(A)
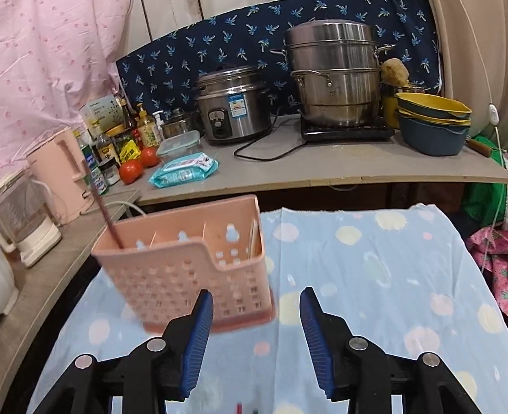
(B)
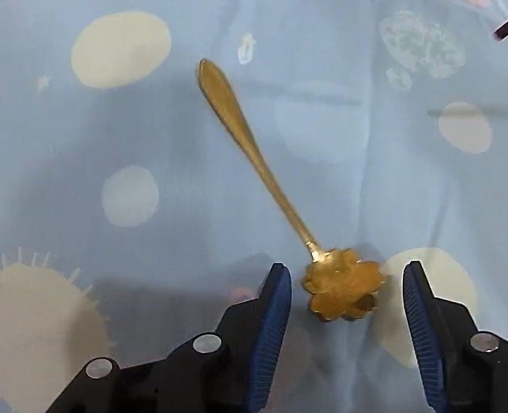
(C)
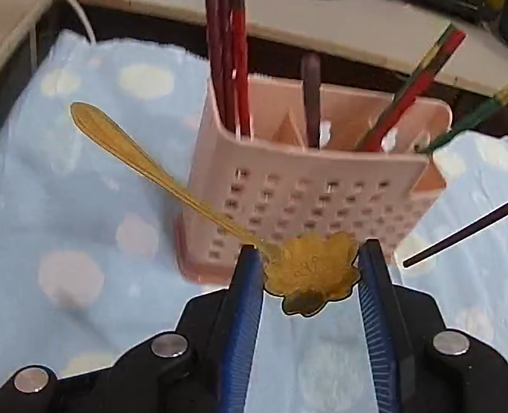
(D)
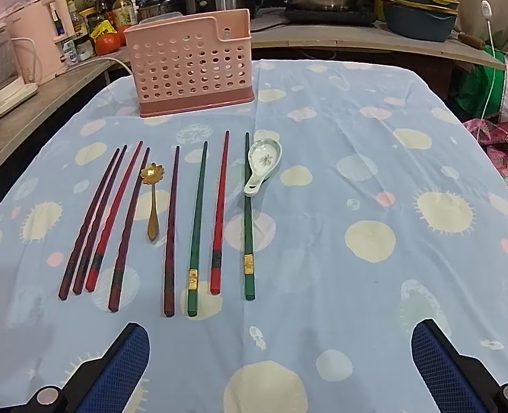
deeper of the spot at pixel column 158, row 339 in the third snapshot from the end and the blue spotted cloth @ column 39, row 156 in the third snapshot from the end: the blue spotted cloth @ column 39, row 156 in the third snapshot from the end
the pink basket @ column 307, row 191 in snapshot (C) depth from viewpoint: 11.1 inches
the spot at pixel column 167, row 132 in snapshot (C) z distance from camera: 16.9 inches
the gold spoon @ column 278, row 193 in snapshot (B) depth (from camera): 5.5 inches
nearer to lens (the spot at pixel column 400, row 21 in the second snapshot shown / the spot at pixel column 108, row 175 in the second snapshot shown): the spot at pixel column 108, row 175 in the second snapshot shown
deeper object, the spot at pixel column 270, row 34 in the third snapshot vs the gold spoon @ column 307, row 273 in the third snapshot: the spot at pixel column 270, row 34 in the third snapshot
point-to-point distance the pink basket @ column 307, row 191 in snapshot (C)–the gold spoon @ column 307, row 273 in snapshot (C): 6.2 inches
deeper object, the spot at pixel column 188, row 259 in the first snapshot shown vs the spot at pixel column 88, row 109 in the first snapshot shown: the spot at pixel column 88, row 109 in the first snapshot shown
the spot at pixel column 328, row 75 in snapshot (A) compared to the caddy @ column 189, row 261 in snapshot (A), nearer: the caddy @ column 189, row 261 in snapshot (A)
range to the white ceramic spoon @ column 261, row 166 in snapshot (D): 14.0 inches
